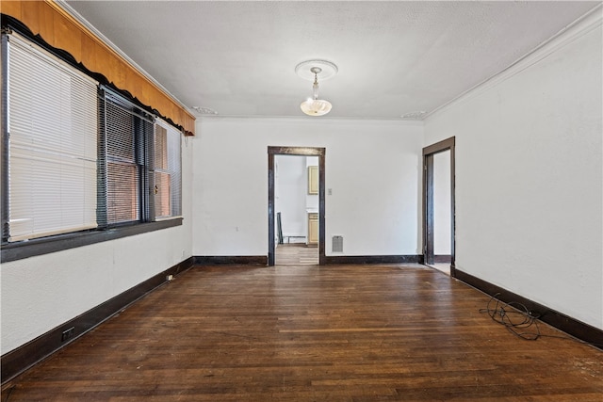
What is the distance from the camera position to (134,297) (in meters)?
3.03

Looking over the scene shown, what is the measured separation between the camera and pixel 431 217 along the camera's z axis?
4.86 m

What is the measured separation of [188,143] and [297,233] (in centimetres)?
392

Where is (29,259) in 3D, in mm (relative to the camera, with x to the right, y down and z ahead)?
(-1893, 407, 1852)

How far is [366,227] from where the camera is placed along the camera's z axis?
494 cm

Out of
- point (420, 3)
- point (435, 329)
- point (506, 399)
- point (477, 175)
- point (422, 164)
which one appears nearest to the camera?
point (506, 399)

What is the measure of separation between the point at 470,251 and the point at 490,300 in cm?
73

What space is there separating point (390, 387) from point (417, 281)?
2462 mm

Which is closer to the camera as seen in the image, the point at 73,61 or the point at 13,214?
the point at 13,214

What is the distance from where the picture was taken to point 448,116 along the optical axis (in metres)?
4.15

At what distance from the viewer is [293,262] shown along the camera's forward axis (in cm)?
506

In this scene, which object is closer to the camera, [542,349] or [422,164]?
[542,349]

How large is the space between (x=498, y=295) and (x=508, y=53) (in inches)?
103

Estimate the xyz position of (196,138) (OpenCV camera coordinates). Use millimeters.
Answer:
(-1875, -1110, 4746)

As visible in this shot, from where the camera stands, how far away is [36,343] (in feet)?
6.16

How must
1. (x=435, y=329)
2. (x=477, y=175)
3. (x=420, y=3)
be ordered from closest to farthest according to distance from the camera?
(x=420, y=3)
(x=435, y=329)
(x=477, y=175)

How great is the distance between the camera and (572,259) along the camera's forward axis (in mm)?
2324

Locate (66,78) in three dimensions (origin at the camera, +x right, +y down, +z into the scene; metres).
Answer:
(-1.92, -1.00, 2.17)

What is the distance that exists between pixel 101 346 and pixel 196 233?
8.86 feet

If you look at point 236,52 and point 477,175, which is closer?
point 236,52

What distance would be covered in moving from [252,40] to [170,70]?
3.93 ft

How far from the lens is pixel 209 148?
4.76 m

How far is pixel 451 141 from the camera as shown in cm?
405
